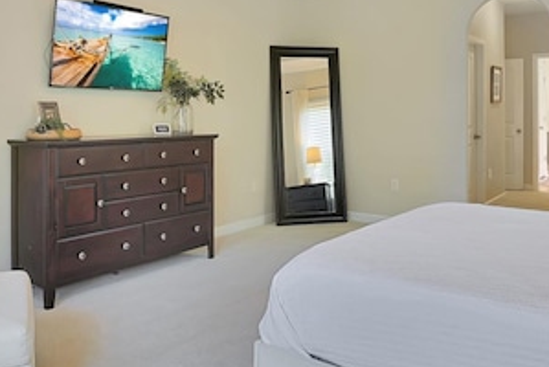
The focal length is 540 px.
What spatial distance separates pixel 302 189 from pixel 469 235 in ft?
11.4

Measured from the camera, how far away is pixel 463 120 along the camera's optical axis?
5542mm

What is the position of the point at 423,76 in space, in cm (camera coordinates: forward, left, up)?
(568, -149, 113)

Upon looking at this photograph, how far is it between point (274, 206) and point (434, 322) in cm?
430

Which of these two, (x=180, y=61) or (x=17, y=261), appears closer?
(x=17, y=261)

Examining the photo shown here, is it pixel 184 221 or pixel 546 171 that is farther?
pixel 546 171

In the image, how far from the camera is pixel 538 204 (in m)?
7.56

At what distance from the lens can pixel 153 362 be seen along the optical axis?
2.69 meters

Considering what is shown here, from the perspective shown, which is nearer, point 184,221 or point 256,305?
point 256,305

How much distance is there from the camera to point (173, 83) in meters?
4.56

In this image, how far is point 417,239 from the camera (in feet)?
8.20

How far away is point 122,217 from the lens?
3793mm

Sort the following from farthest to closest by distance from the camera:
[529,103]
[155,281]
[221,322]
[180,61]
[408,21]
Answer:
1. [529,103]
2. [408,21]
3. [180,61]
4. [155,281]
5. [221,322]

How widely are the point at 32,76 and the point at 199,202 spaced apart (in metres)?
1.66

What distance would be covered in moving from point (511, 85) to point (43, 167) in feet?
24.9

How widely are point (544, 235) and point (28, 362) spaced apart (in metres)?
2.24

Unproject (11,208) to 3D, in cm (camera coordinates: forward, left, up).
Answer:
(357, 181, -17)

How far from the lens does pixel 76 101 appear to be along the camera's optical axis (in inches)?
154

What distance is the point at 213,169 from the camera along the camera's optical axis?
485 centimetres

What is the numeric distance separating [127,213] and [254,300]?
108 centimetres

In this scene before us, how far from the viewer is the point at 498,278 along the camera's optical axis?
6.41 ft

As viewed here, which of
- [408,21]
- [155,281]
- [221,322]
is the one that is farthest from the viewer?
[408,21]

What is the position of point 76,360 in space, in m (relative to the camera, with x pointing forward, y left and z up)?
(2.68, 0.98, -0.86)
